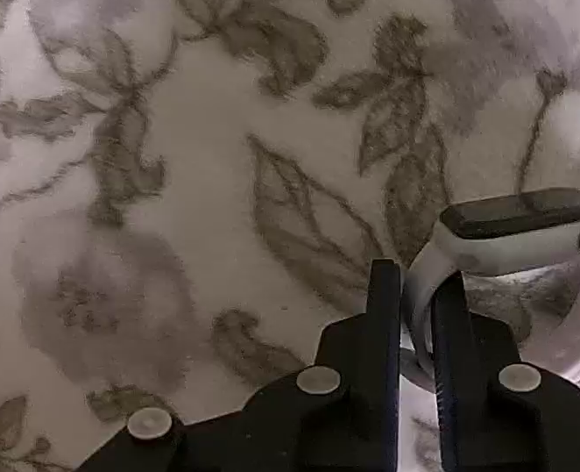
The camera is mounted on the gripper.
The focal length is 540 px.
Check which of pixel column 105, row 96 and pixel column 545, row 423 is farther from the camera. Answer in a sentence.
Of pixel column 105, row 96 and pixel column 545, row 423, the more distant from the viewpoint is pixel column 105, row 96.
What's the spatial distance between pixel column 105, row 96 and pixel column 61, row 357? Answer in a sentence.
The segment joining pixel column 105, row 96 and pixel column 61, row 357 has a length of 0.086 metres.
Check if pixel column 144, row 232 is closer to camera than pixel column 485, row 345. Reply YES or NO.
NO
Kindly provide the distance between pixel column 485, row 345 and pixel column 358, row 350. Answer in a sentence.
The segment joining pixel column 485, row 345 and pixel column 358, row 350 has a length of 0.022 metres.
If I'm looking through this camera, how far away is pixel column 559, row 216? Answer in a sentence.
The distance between the camera and pixel column 559, row 216 comes out to 0.094 metres.
